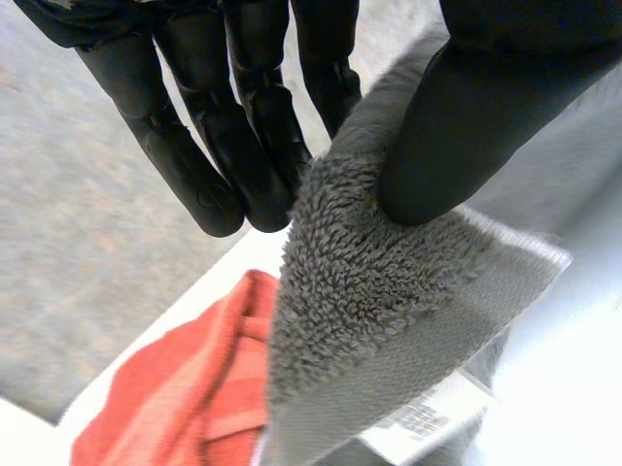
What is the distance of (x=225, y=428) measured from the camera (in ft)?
1.045

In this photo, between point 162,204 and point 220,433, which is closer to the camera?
point 220,433

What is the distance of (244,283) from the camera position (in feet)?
1.372

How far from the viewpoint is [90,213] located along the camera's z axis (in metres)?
0.565

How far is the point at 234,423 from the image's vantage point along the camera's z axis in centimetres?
32.0

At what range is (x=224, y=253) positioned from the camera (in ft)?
2.237

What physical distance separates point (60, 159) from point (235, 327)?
37.6 centimetres

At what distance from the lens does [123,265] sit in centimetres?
60.3

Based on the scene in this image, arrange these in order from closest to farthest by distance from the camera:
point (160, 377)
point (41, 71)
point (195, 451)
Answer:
point (195, 451) < point (160, 377) < point (41, 71)

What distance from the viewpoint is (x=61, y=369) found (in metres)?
0.588

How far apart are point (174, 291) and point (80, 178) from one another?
23.0cm

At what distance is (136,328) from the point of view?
0.631 m

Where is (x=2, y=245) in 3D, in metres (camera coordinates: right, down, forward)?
(-0.426, 0.012, 0.521)

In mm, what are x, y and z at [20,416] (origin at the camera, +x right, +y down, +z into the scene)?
(-430, 268, 560)

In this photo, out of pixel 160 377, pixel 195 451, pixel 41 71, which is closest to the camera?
pixel 195 451

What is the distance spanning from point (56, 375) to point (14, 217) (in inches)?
9.85

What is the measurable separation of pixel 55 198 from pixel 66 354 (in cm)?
24.4

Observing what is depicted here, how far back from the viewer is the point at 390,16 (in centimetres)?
75.7

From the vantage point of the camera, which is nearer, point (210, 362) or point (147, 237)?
point (210, 362)

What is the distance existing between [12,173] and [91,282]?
0.185m

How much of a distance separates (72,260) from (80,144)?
0.565 feet

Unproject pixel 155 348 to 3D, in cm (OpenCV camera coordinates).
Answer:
(-17.1, 12.2, 41.5)
